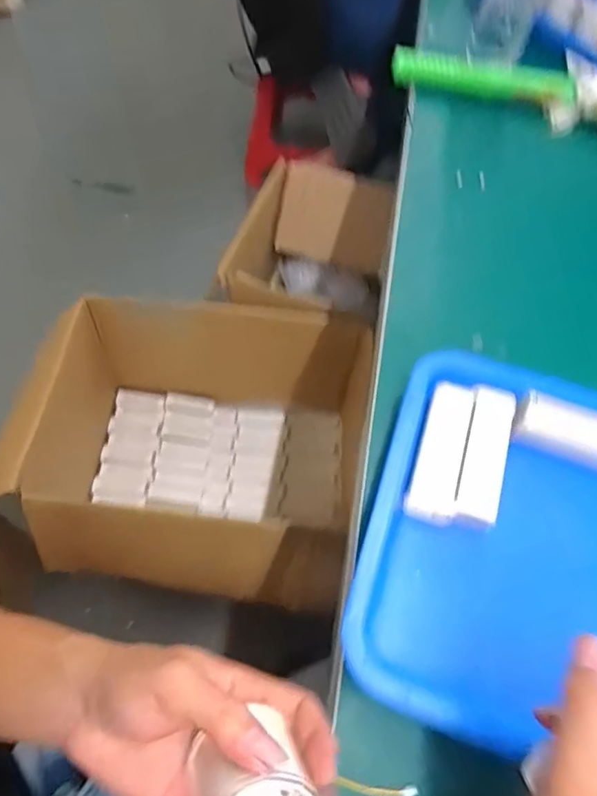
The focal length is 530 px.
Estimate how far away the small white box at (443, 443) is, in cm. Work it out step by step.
Endpoints: (449, 382), (428, 520)
Actual size ~ 10.9 cm
Size in the image = sqrt((449 - 428)**2 + (520 - 382)**2) = 140 px
Distance from the camera = focal length * actual size / size in the image = 530 * 10.9 / 140 = 41.3 cm
